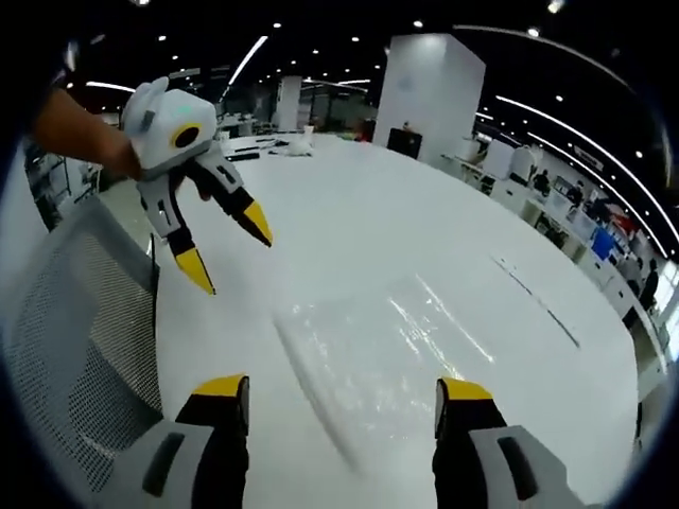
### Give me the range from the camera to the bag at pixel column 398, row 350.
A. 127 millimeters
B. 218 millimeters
B

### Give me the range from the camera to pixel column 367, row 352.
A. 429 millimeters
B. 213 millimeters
B

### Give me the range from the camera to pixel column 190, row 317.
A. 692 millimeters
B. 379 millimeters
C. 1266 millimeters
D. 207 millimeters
D

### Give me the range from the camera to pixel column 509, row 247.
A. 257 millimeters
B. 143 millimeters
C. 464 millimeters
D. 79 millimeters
C

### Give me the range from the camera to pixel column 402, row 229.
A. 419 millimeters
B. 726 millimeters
A

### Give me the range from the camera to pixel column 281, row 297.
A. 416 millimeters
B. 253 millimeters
B

